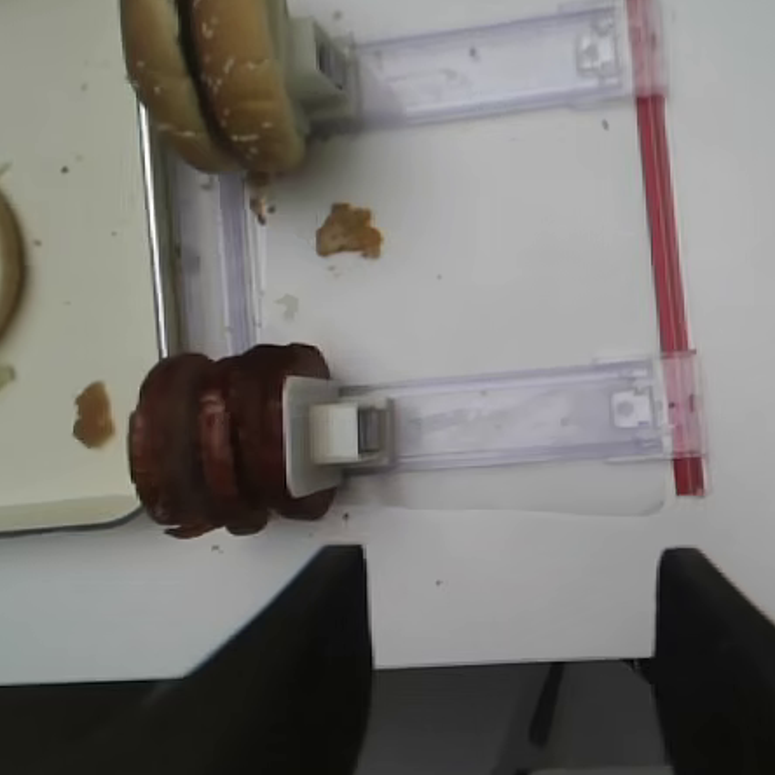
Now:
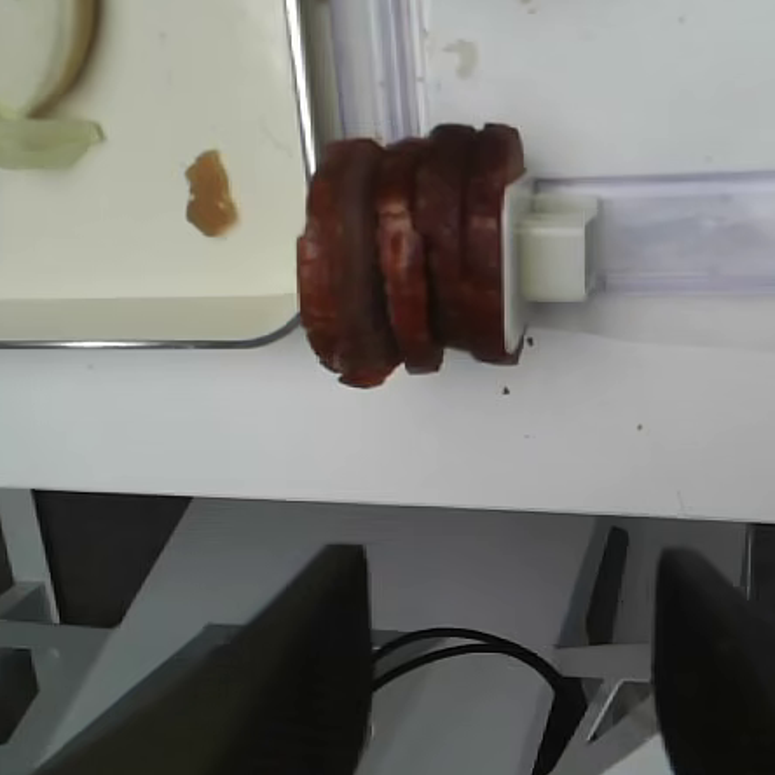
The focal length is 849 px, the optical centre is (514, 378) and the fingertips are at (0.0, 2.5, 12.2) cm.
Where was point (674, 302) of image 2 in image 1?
[455, 476]
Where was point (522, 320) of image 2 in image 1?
[318, 482]
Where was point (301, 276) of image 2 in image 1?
[130, 442]
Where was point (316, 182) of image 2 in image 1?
[150, 376]
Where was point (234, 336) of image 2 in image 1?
[98, 520]
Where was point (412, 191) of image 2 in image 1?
[226, 385]
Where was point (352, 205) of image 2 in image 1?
[181, 397]
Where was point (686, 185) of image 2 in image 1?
[453, 385]
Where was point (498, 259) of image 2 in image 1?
[280, 426]
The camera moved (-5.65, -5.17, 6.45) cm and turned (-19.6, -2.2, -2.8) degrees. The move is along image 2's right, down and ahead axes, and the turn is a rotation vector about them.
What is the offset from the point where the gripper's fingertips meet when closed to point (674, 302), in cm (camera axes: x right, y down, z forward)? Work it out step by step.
In image 1: (455, 476)
Lens distortion: small
Without the rotation = (455, 476) rotated by (19.6, 2.2, 2.8) degrees = (490, 180)
Disparity in x = 490 - 674 = -184 px
Pixels from centre = 490 - 514 = -24 px
Depth = (focal length * move right - pixels from centre * move ahead) / disparity = (849 * (-5.65) - (-24) * 6.45) / (-184) = (-4796.85 - (-154.8)) / (-184) = -4642.05 / (-184) = 25.2 cm
Right of the camera = (x - centre x) * depth / focal length = (674 - 514) * 25.2 / 849 = 4.7 cm
Down from the camera = (y - centre y) * depth / focal length = (302 - 378) * 25.2 / 849 = -2.3 cm
From the fingertips = (right, down, depth) - fingertips = (4.7, -2.3, 25.2) - (0.0, 2.5, 12.2) = (4.7, -4.8, 13.0) cm
Between the fingers? no
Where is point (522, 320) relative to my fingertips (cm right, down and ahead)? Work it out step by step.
In image 1: (318, 482)
Lens distortion: small
Without the rotation = (318, 482) rotated by (19.6, 2.2, 2.8) degrees = (351, 179)
Disparity in x = 351 - 522 = -171 px
Pixels from centre = 351 - 514 = -163 px
Depth = (focal length * move right - pixels from centre * move ahead) / disparity = (849 * (-5.65) - (-163) * 6.45) / (-171) = (-4796.85 - (-1051.35)) / (-171) = -3745.5 / (-171) = 21.9 cm
Right of the camera = (x - centre x) * depth / focal length = (522 - 514) * 21.9 / 849 = 0.2 cm
Down from the camera = (y - centre y) * depth / focal length = (320 - 378) * 21.9 / 849 = -1.5 cm
From the fingertips = (right, down, depth) - fingertips = (0.2, -1.5, 21.9) - (0.0, 2.5, 12.2) = (0.2, -4.0, 9.7) cm
Between the fingers? no
